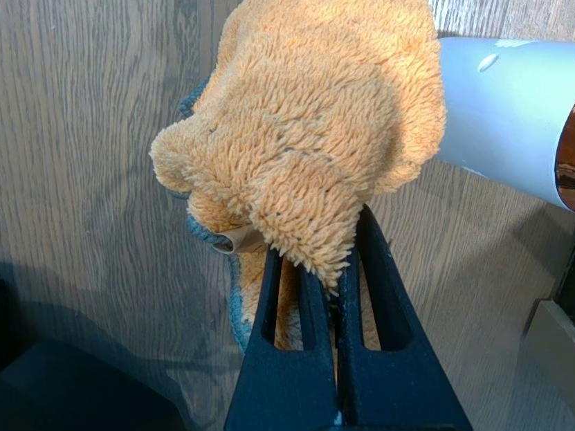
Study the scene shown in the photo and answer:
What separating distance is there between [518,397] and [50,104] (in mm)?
580

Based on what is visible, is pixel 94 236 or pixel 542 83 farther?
pixel 94 236

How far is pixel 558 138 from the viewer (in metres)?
0.180

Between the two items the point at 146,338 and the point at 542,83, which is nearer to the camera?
the point at 542,83

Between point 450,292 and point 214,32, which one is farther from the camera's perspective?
point 450,292

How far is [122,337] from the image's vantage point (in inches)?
18.90

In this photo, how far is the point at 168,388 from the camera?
0.500 metres

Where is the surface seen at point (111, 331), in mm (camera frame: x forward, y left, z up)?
(477, 191, -125)

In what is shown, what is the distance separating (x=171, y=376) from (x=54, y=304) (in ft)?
0.487

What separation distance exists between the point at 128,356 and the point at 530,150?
44.8cm

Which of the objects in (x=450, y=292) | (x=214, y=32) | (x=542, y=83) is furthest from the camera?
(x=450, y=292)

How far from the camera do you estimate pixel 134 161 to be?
1.339ft

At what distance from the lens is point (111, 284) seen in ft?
1.500

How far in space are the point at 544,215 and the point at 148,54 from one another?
1.273 ft

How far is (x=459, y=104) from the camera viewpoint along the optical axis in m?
0.232

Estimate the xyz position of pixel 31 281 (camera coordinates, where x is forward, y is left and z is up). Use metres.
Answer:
(0.460, 0.268, -0.069)

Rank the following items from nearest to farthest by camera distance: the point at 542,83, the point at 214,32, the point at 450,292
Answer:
1. the point at 542,83
2. the point at 214,32
3. the point at 450,292

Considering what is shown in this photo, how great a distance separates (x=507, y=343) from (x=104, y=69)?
48.4cm

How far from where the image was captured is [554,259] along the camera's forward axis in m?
0.439

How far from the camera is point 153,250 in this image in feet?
1.447

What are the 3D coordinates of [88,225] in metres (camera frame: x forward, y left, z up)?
(0.434, 0.195, -0.009)

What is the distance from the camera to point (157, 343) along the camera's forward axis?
48.0 cm

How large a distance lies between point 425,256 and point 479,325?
10.6 cm
